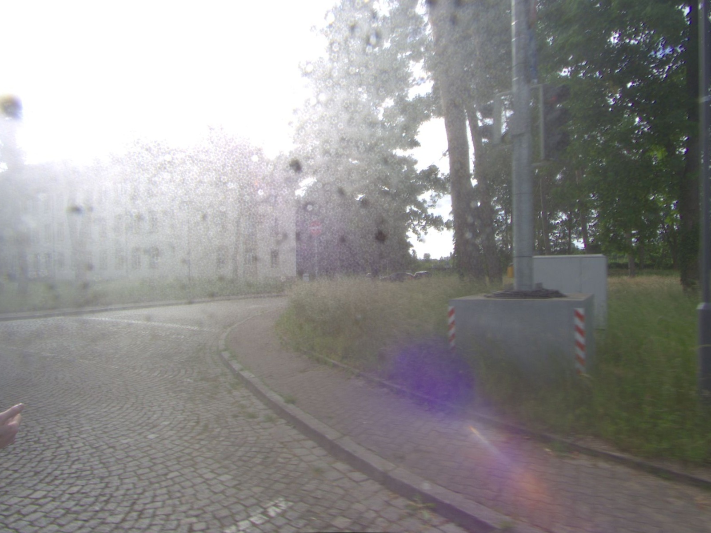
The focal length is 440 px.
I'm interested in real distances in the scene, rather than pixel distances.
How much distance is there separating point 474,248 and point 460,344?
7422 millimetres

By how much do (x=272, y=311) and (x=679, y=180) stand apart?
1436 cm

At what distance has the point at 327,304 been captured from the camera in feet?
28.1

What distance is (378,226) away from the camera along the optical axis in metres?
21.6

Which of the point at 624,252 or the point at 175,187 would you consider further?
the point at 175,187

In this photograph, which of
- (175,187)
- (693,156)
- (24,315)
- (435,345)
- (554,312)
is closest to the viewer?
(554,312)

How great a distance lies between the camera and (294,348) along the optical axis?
8.35 m

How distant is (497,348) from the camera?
477 centimetres

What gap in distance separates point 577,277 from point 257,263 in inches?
1765

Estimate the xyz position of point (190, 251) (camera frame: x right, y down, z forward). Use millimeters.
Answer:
(-15771, -1414, 41262)

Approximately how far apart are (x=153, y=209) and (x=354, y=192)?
101 ft

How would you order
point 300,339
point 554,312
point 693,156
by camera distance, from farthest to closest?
1. point 693,156
2. point 300,339
3. point 554,312

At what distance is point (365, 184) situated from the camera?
21.0 m

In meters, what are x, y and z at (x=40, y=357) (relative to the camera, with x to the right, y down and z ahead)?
(-5.94, 1.65, 8.03)

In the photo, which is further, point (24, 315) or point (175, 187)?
point (175, 187)

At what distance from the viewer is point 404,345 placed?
5484 millimetres

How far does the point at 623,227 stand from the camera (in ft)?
51.3

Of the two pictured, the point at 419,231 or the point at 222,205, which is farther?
the point at 222,205

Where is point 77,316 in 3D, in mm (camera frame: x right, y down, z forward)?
(-10411, 1782, 16053)

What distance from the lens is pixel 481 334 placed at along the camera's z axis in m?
4.88

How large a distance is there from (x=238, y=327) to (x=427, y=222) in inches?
486

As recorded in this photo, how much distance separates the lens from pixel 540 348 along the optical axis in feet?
14.8

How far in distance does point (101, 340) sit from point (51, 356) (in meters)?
2.10
